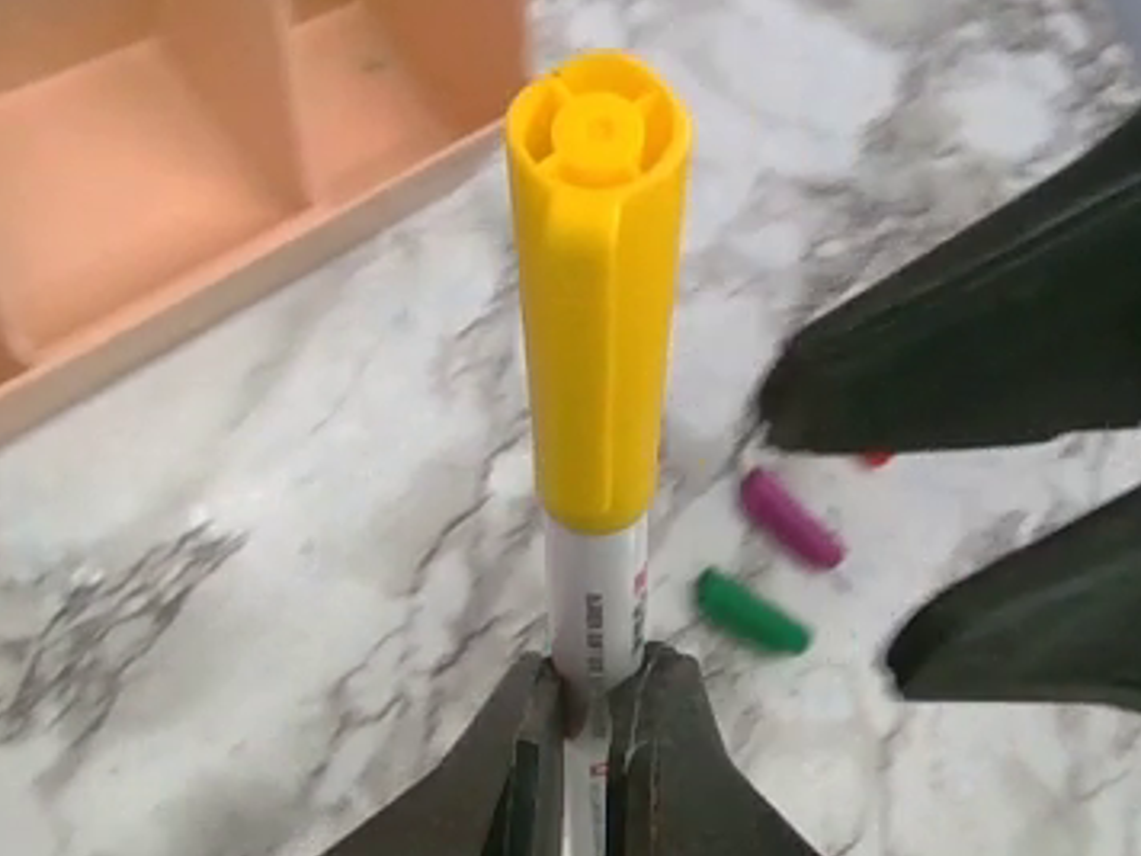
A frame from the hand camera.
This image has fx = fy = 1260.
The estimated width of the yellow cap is 11 mm.
